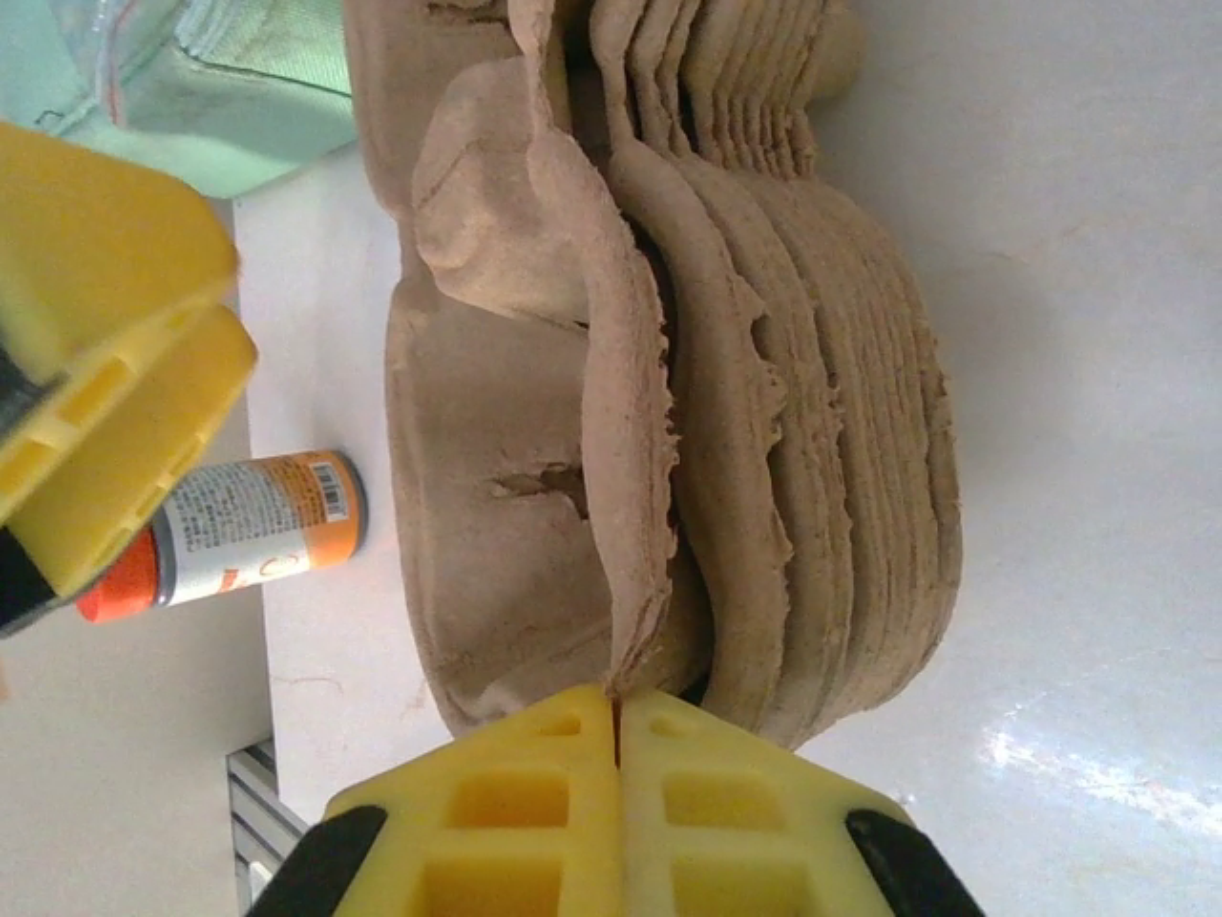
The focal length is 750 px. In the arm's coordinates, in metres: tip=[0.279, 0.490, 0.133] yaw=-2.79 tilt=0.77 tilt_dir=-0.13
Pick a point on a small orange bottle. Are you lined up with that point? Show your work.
Small orange bottle: at (230, 526)
Spot straight below the gripper: (683, 690)
Offset right in the image ≈ -0.246 m
Offset up in the image ≈ -0.021 m (measured in the arm's xy plane; from this camera angle, the point appears above the landing spot)
Image right, in the arm's axes = (cos(yaw), sin(yaw)) = (cos(-2.79), sin(-2.79)) = (-0.939, -0.344)
Image up, in the arm's axes = (-sin(yaw), cos(yaw)) = (0.344, -0.939)
Move = offset right × image right + offset up × image up = -0.246 × (-0.939, -0.344) + (-0.021) × (0.344, -0.939) = (0.224, 0.104) m
Goal = tip + move = (0.279, 0.490) + (0.224, 0.104) = (0.503, 0.594) m
Distance to move = √(0.224² + 0.104²) = 0.247 m
Lined up (within 0.02 m)? 0.247 ≥ 0.02, so no
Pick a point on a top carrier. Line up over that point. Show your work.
Top carrier: at (545, 383)
Spot straight below the gripper: (683, 690)
Offset right in the image ≈ -0.055 m
Offset up in the image ≈ 0.041 m
Image right, in the arm's axes = (cos(yaw), sin(yaw)) = (cos(-2.79), sin(-2.79)) = (-0.939, -0.344)
Image up, in the arm's axes = (-sin(yaw), cos(yaw)) = (0.344, -0.939)
Move = offset right × image right + offset up × image up = -0.055 × (-0.939, -0.344) + 0.041 × (0.344, -0.939) = (0.066, -0.020) m
Goal = tip + move = (0.279, 0.490) + (0.066, -0.020) = (0.345, 0.470) m
Distance to move = √(0.066² + (-0.020)²) = 0.069 m
Already lined up (within 0.02 m)? 0.069 ≥ 0.02, so no
